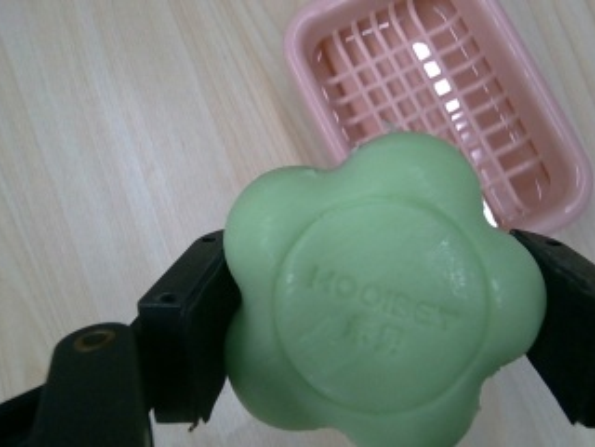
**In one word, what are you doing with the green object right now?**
Holding

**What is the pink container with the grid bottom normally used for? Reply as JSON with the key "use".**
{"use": "holding a bar of soap and letting water drain off it"}

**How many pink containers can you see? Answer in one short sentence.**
There is one pink container.

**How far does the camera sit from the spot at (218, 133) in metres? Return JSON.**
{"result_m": 0.195}

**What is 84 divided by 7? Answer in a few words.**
It is twelve.

